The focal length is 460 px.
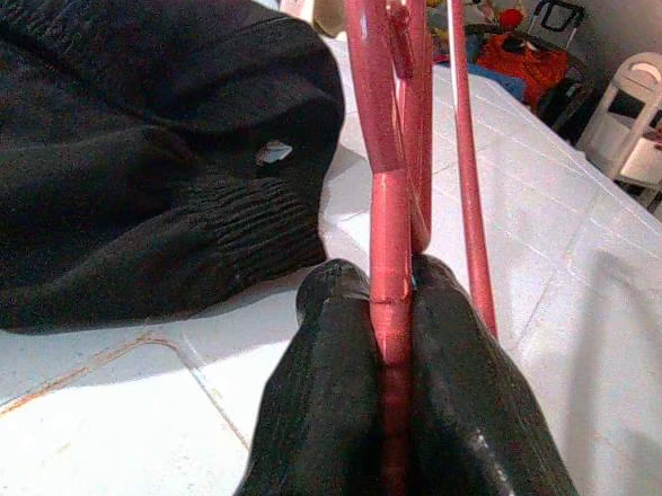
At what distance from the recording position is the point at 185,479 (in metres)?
0.123

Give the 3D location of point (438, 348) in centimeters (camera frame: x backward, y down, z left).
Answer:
(-6.3, 1.4, -1.5)

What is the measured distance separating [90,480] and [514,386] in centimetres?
11.0

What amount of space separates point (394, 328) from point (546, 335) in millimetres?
180

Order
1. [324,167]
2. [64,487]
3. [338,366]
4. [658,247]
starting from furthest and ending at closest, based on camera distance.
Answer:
[658,247] > [324,167] > [64,487] > [338,366]

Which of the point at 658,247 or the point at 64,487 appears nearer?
the point at 64,487

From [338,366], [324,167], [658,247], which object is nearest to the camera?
[338,366]

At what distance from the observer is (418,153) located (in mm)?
98

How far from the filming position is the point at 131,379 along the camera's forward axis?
0.143m

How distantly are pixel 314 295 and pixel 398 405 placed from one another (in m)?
0.023

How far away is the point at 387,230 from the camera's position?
0.076m

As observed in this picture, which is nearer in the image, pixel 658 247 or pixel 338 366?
pixel 338 366

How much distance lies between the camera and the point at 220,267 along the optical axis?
0.167 m

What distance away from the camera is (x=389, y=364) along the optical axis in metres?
0.068

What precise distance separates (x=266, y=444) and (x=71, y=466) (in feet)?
0.298

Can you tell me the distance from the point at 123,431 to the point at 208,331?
0.141 feet

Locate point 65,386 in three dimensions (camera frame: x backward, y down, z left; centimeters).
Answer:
(-13.6, 4.1, 7.8)

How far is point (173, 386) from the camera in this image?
0.144 metres

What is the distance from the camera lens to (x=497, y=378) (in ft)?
0.198

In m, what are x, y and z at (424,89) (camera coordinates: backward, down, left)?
(-0.111, -0.039, -0.023)

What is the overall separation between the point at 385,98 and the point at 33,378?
0.130m

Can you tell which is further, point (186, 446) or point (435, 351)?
point (186, 446)

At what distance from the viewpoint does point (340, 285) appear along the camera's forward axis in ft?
0.255
